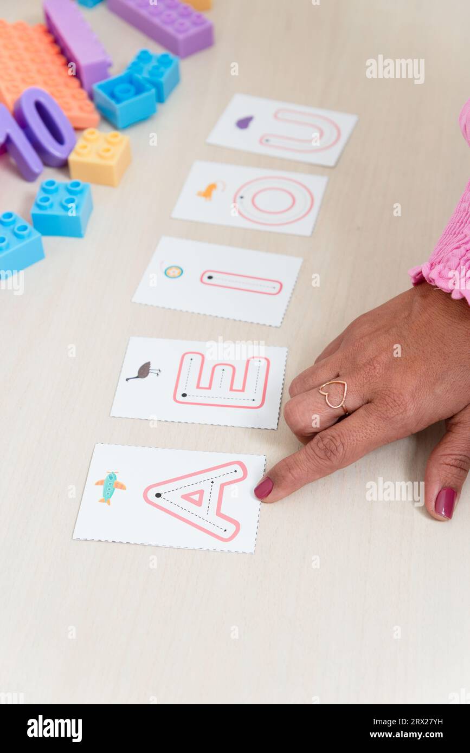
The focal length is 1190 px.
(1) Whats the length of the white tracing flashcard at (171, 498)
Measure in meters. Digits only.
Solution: 0.089
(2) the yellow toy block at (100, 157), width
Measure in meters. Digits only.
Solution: 0.038
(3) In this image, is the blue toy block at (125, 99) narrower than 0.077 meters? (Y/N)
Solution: Y.
